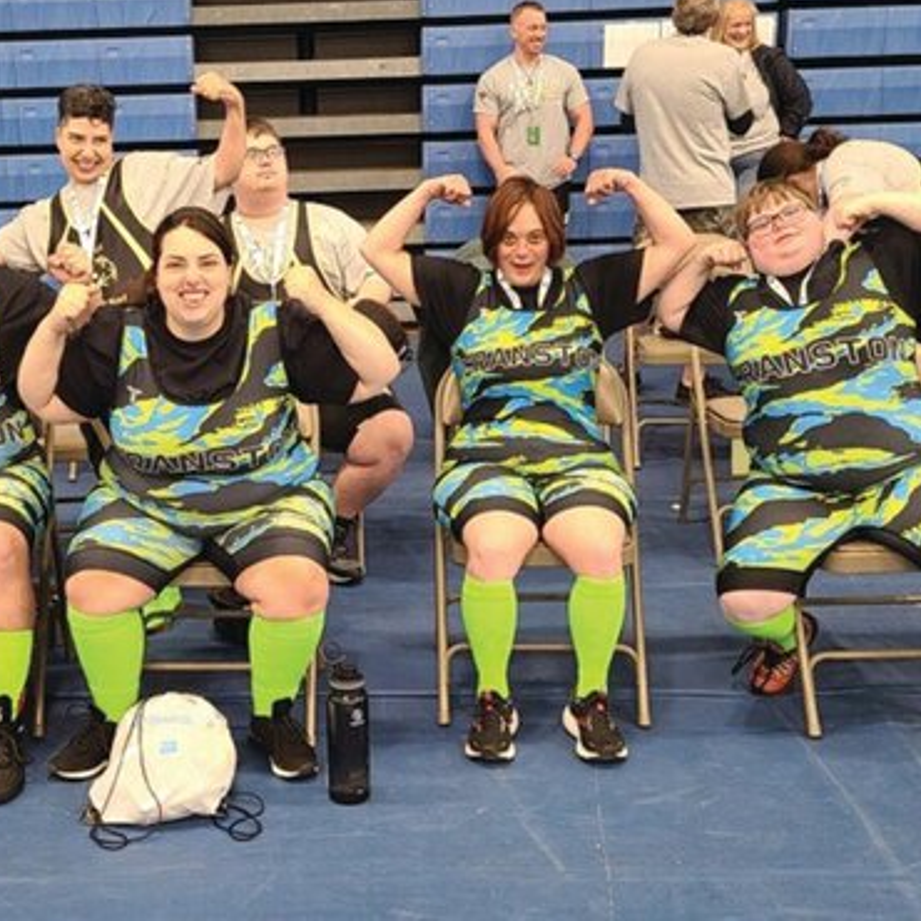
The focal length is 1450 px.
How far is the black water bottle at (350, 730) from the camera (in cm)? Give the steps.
Endpoints: (345, 655), (350, 804)
Actual size ≈ 30.8 cm
Size in the image = √((350 − 345)² + (804 − 655)²) = 149 px
Depth = focal length × actual size / size in the image = 1450 × 30.8 / 149 = 299.7 cm
